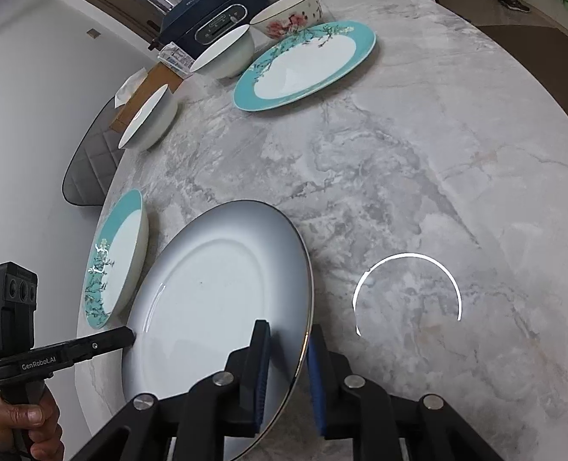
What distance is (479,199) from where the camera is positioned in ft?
0.391

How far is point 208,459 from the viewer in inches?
1.55

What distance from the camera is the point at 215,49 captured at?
368 millimetres

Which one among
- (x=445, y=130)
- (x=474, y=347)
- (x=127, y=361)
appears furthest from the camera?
(x=127, y=361)

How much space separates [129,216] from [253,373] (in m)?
0.369

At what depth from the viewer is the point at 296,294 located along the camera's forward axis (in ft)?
0.418

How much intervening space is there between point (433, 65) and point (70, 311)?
44.53 inches

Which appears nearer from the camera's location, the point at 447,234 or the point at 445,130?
the point at 447,234

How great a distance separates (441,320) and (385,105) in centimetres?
16.4

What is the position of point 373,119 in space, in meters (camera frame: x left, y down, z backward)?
(-0.068, -0.088, -0.184)

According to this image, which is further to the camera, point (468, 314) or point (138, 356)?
point (138, 356)

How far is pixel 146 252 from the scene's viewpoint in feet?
0.968

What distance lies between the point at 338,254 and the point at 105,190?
3.194ft

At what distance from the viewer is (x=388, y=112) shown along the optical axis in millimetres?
179

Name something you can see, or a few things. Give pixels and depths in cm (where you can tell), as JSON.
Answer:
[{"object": "grey plate", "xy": [210, 303], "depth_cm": 17.4}, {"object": "marble table", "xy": [435, 182], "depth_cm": 13.8}, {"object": "flowered bowl", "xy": [290, 13]}]

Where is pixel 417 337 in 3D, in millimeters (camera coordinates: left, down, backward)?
(-68, 52, -112)

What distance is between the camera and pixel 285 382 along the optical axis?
0.104 meters

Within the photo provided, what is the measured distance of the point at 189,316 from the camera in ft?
0.596
